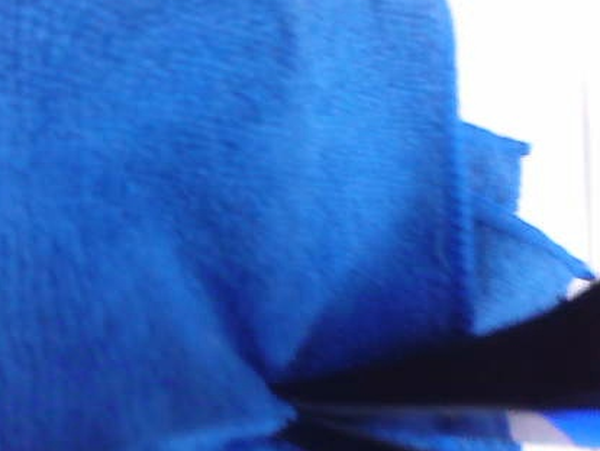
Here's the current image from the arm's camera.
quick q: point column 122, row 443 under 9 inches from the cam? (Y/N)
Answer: Y
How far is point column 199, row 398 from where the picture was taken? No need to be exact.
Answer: 5 inches
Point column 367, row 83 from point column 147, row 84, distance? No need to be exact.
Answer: 2 inches
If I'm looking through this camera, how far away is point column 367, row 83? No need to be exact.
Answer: 6 inches
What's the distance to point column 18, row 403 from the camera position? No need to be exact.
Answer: 4 inches
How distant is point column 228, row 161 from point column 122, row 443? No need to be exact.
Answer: 2 inches
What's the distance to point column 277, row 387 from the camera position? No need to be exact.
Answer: 5 inches
